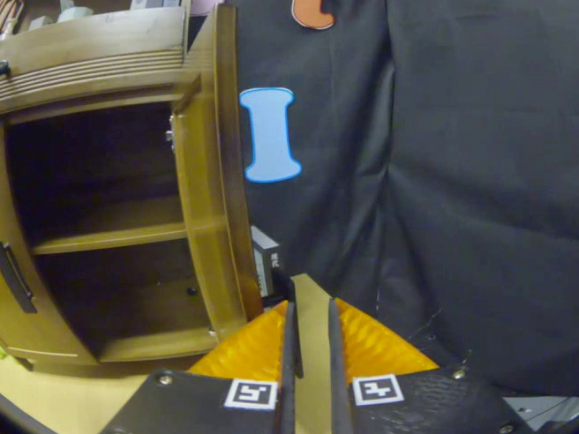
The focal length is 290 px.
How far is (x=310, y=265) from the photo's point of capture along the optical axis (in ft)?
1.081

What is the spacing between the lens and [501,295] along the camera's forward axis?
0.237m

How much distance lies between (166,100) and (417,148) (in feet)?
0.955

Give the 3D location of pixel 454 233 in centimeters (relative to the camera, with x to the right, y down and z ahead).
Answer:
(18.6, 2.6, 28.2)

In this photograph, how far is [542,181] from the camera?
193 millimetres

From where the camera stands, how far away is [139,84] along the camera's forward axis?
8.9 centimetres

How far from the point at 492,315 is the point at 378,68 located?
1.230 ft

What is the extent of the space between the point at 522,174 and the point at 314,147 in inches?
8.97

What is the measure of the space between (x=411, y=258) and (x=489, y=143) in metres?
0.186

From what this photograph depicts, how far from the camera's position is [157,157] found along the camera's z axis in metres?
0.227

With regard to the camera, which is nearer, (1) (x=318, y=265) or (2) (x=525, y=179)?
(2) (x=525, y=179)

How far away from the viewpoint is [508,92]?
202 mm

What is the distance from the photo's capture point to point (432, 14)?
0.792 ft

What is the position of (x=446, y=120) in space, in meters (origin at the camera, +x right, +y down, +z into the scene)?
(0.179, -0.121, 0.269)

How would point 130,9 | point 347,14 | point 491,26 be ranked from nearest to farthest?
1. point 130,9
2. point 491,26
3. point 347,14

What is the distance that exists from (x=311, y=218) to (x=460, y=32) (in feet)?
1.049

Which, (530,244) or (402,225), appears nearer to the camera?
(530,244)

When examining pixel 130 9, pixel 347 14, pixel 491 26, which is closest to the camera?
pixel 130 9

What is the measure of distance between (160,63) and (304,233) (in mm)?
253

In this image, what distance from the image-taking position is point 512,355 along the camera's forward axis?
0.706 ft

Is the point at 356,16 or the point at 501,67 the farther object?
the point at 356,16

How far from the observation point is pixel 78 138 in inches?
7.40

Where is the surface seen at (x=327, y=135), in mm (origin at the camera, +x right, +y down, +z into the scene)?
(41, -102, 298)
